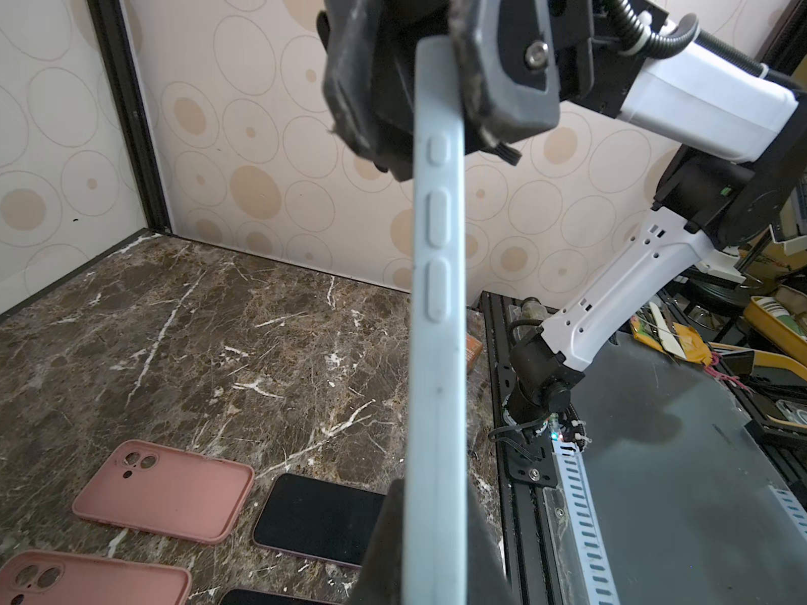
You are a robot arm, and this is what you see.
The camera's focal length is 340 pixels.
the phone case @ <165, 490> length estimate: 155 mm.
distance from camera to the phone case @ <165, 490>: 359 mm.
